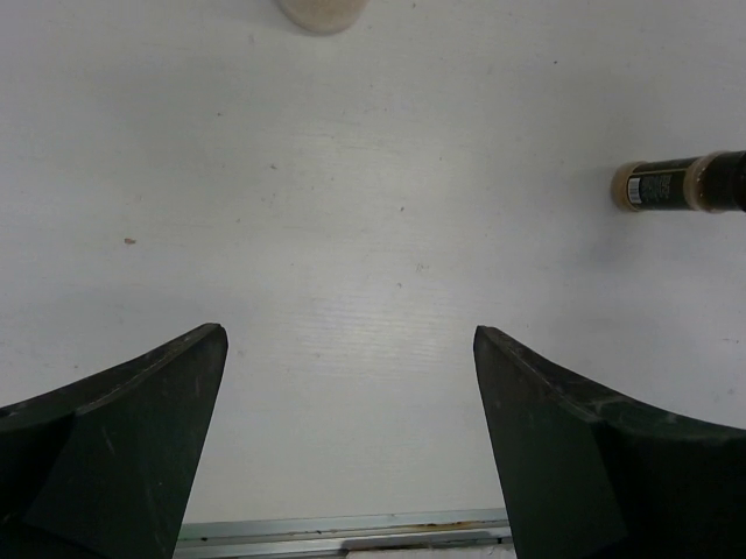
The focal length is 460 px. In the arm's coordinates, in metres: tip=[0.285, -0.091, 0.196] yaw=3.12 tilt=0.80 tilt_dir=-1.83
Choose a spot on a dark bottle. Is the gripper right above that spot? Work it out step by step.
Dark bottle: pixel (659, 185)
Spot straight below the gripper: (298, 280)
Gap right in the picture ≈ 0.248 m
Gap up in the picture ≈ 0.068 m
Picture right, in the arm's axes = (cos(yaw), sin(yaw)) = (cos(3.12), sin(3.12)) = (-1.000, 0.022)
Picture up, in the arm's axes = (-sin(yaw), cos(yaw)) = (-0.022, -1.000)
Move = gap right × picture right + gap up × picture up = 0.248 × (-1.000, 0.022) + 0.068 × (-0.022, -1.000) = (-0.249, -0.063) m
Goal = tip + move = (0.285, -0.091) + (-0.249, -0.063) = (0.036, -0.154) m
Distance to move = √((-0.249)² + (-0.063)²) = 0.257 m
Lined up (within 0.02 m)? 0.257 ≥ 0.02, so no
